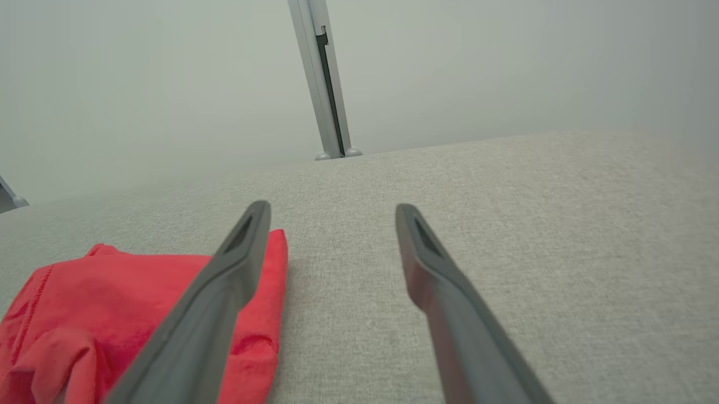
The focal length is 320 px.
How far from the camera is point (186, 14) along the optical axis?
0.573 meters

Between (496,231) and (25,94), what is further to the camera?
(25,94)

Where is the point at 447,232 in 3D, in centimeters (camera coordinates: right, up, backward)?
(6.9, -2.4, -25.9)

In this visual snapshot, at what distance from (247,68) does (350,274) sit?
55.3cm

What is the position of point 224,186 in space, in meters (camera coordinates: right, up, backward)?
(-0.174, 0.019, -0.398)

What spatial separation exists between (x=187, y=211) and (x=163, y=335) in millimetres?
334

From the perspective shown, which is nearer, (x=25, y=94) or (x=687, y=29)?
(x=687, y=29)

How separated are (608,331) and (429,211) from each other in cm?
14.4

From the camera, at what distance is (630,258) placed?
0.711 ft

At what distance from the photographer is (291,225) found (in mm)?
296

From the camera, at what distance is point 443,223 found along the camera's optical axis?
0.883ft

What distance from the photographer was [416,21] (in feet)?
1.873

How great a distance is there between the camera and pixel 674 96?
0.611 m

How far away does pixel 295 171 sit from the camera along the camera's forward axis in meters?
0.405

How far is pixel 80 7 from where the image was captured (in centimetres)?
56.9

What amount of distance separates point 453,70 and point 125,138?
0.763 m

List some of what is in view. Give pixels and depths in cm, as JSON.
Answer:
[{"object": "garment", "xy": [84, 302], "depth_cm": 20.7}]

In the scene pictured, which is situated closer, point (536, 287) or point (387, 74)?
point (536, 287)
